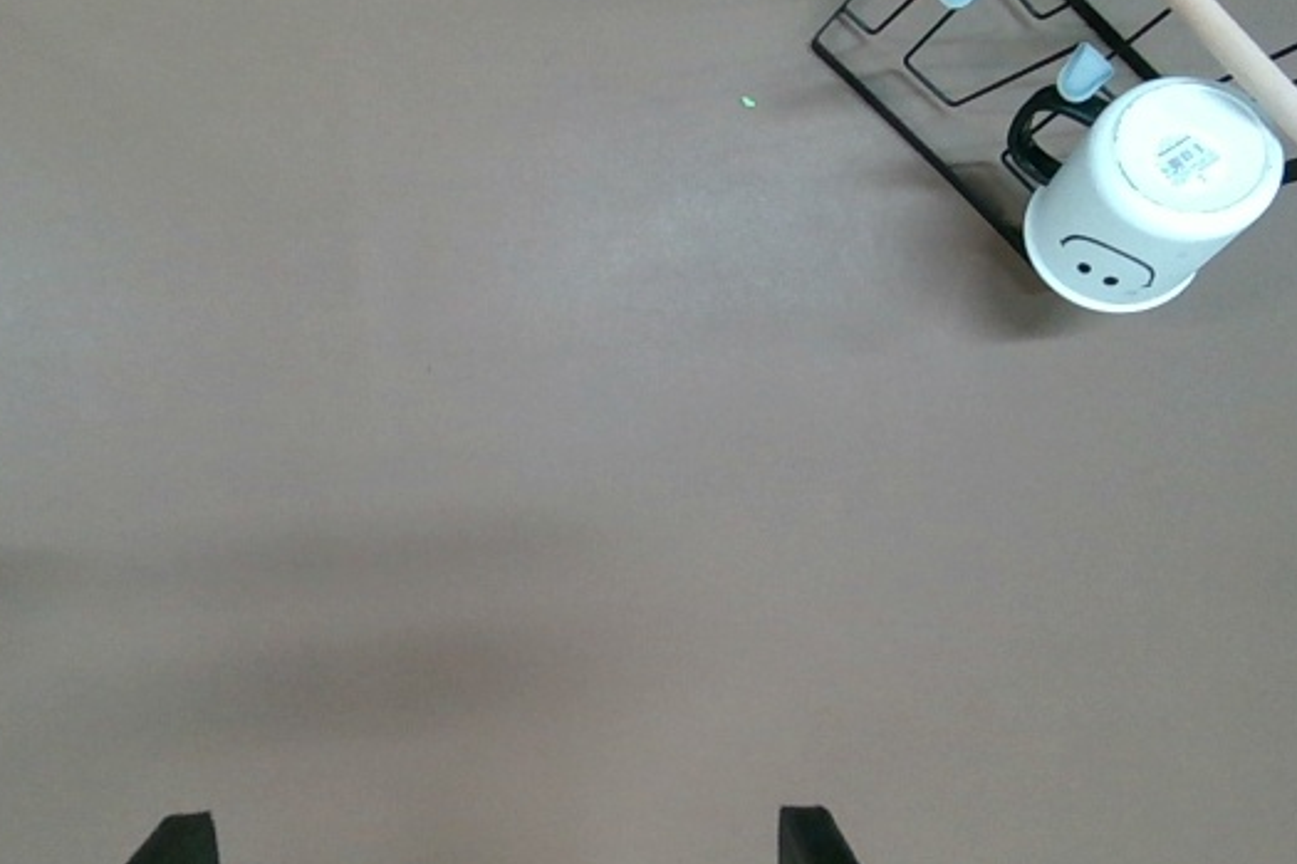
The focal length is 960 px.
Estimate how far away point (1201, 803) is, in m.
0.65
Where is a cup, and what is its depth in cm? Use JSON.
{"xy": [1176, 167], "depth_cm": 44.8}
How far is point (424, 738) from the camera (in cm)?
66.1
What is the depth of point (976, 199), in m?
0.61
